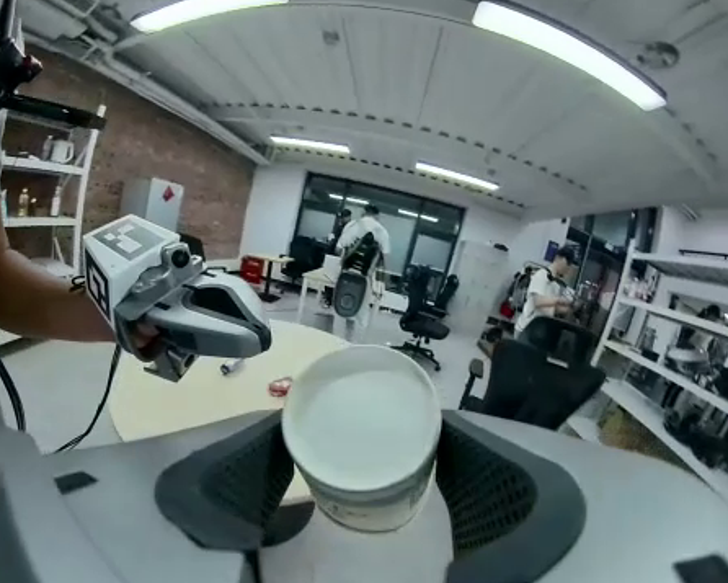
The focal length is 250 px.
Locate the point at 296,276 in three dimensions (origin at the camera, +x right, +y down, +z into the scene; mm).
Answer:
(-1375, -295, 4921)

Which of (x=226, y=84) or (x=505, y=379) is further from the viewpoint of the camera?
(x=226, y=84)

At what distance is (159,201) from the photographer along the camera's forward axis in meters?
2.279

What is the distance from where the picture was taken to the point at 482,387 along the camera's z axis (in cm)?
269.9

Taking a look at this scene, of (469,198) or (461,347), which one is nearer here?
(461,347)

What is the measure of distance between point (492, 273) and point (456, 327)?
1.298 m

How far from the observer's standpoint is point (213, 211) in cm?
407.9

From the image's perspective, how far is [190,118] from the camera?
2.599 meters

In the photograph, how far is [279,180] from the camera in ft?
16.646

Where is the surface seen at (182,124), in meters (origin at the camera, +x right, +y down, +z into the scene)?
(-2.658, -2.426, 2.723)

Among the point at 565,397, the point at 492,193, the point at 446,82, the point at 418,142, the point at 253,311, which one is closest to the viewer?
the point at 253,311

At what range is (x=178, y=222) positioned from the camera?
10.897ft

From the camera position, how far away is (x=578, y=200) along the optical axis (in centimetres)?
290.0

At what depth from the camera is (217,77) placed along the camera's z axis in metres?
2.226

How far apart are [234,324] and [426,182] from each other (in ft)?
17.640

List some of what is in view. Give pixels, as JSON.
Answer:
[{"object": "cup", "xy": [361, 423]}]

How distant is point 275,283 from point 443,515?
4.975 metres

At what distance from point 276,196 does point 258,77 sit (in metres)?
3.008
